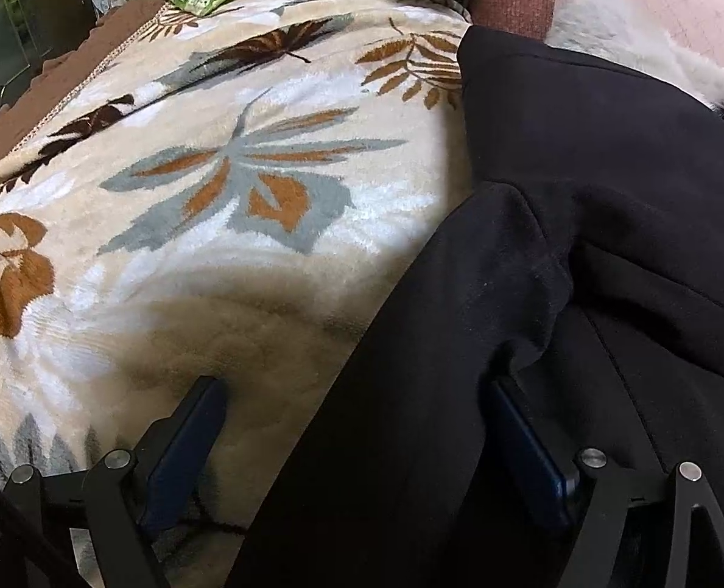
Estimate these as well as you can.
In this picture, how far from the camera is the spot at 120,391, in meters? 0.108
How much greater is the camera distance to the spot at 62,136 than to the spot at 170,495, in meters? 0.137
What's the depth of the spot at 310,343 in this frame, in meters? 0.125
What is the depth value of the spot at 71,61, in meters? 0.288
